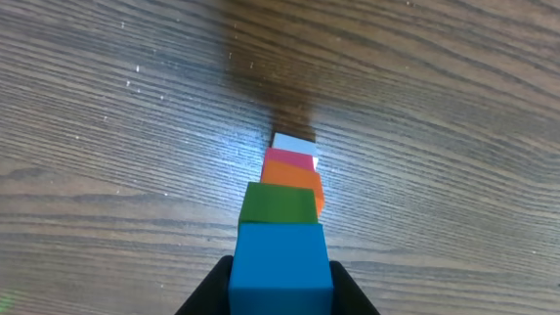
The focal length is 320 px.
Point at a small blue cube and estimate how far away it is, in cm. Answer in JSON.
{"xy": [281, 281], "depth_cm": 7.9}
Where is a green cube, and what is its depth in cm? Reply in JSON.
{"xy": [277, 203], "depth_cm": 10.7}
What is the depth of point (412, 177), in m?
0.204
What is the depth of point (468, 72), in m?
0.176
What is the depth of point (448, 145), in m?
0.194
